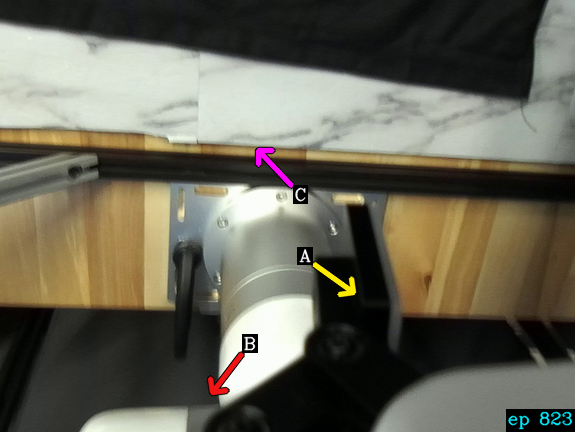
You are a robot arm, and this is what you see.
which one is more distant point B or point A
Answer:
point B
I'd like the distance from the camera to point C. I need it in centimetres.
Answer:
53.3
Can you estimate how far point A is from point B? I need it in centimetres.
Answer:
47.8
